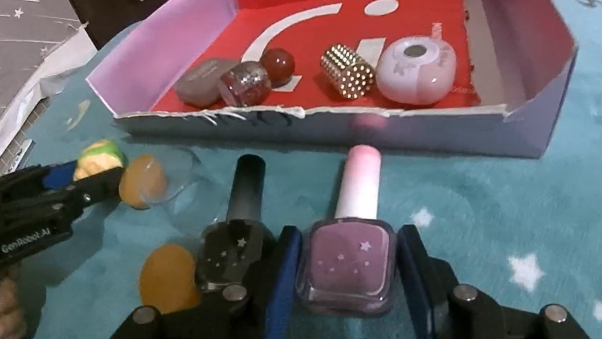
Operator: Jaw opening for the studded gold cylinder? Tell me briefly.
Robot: Something like 0.024 m.
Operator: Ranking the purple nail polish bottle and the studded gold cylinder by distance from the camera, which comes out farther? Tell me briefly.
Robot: Farther: the studded gold cylinder
